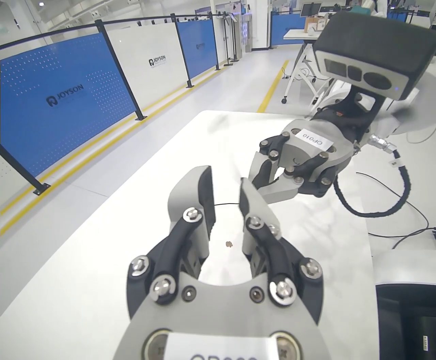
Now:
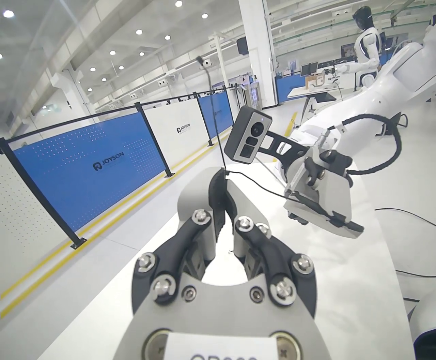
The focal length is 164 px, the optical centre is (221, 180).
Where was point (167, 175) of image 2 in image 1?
[138, 118]
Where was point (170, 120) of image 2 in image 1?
[141, 48]
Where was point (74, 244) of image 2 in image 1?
[36, 190]
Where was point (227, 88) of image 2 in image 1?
[214, 15]
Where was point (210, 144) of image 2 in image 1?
[189, 86]
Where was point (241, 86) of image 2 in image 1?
[230, 15]
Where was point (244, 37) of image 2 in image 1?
out of view
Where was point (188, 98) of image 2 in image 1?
[165, 21]
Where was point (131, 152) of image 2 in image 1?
[93, 86]
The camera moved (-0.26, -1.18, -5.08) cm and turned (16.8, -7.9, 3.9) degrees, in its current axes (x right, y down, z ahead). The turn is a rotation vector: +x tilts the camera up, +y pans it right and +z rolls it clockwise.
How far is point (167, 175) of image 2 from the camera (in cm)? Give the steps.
In image 1: (138, 118)
Lens distortion: small
Corrected for the turn = (138, 118) rotated by (-16.8, 7.9, -3.9) degrees = (167, 175)
Shift in x = 167 − 167 = 0 px, too small to triangulate
Depth ≈ 255.6 cm
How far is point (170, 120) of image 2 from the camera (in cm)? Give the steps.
In image 1: (141, 48)
Lens distortion: too large to triangulate
Depth ≈ 267.1 cm
